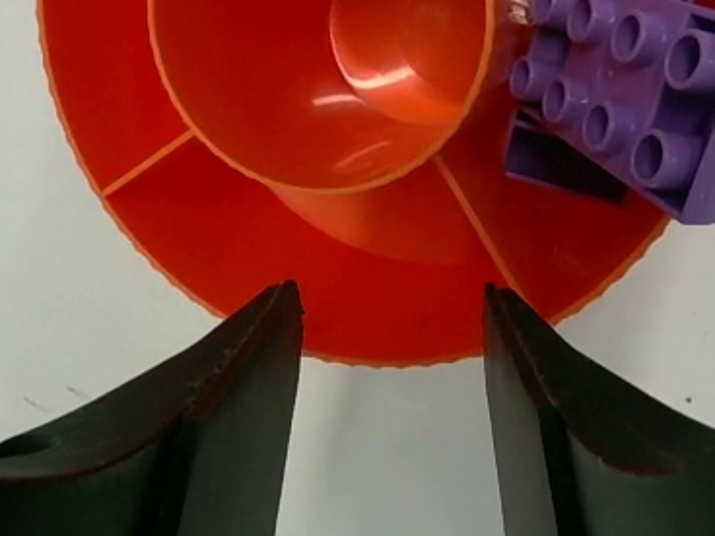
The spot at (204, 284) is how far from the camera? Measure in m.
0.185 m
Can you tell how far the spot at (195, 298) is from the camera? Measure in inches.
7.1 in
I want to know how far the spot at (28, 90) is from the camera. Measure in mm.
289 mm
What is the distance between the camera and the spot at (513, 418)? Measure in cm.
10.6 cm
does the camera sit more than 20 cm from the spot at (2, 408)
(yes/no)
Yes
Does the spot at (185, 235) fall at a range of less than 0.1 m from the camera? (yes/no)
No
